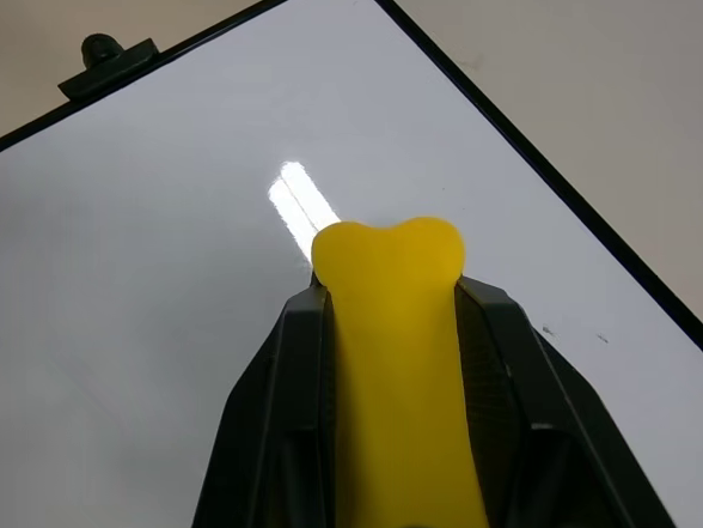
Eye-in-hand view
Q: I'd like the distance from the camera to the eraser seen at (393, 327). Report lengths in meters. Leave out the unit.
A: 0.090
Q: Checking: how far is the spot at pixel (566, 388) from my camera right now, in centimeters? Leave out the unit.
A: 6.8
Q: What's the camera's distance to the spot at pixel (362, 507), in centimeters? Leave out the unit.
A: 8.1
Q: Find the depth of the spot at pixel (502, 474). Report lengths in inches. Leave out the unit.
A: 2.7
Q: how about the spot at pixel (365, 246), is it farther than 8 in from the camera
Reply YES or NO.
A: NO.
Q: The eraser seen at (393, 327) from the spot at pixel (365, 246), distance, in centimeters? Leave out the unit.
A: 2.0
